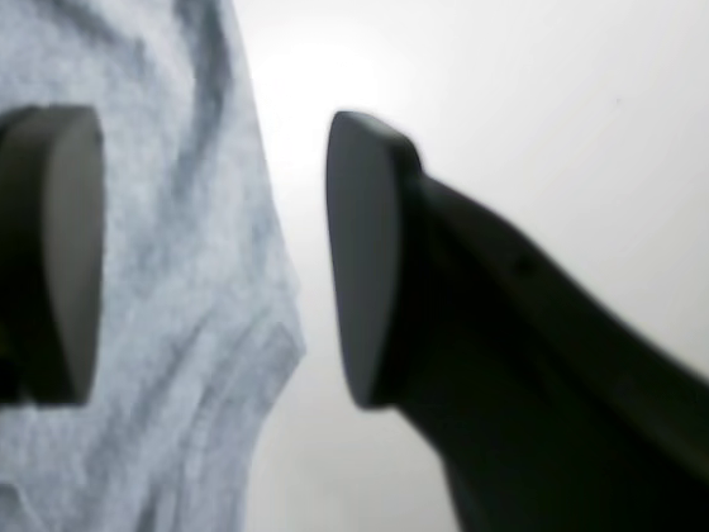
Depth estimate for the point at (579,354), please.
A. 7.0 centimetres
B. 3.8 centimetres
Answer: A. 7.0 centimetres
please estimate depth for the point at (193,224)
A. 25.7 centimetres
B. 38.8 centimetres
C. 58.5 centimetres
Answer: A. 25.7 centimetres
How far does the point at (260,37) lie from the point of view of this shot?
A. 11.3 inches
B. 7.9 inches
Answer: A. 11.3 inches
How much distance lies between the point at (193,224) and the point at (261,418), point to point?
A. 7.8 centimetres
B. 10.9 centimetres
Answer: A. 7.8 centimetres
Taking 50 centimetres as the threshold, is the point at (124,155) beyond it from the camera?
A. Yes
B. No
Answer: B. No
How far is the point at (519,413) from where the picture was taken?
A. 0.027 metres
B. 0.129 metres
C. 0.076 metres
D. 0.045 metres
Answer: C. 0.076 metres
